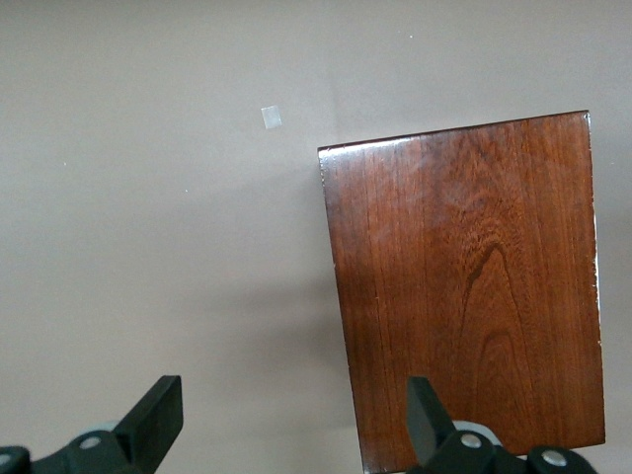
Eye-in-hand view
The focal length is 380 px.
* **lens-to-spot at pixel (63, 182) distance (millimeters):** 568
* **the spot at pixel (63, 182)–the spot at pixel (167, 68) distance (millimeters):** 230
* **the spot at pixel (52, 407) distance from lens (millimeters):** 613
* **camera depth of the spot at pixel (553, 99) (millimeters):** 552
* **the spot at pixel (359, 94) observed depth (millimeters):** 553
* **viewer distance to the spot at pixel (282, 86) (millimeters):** 551
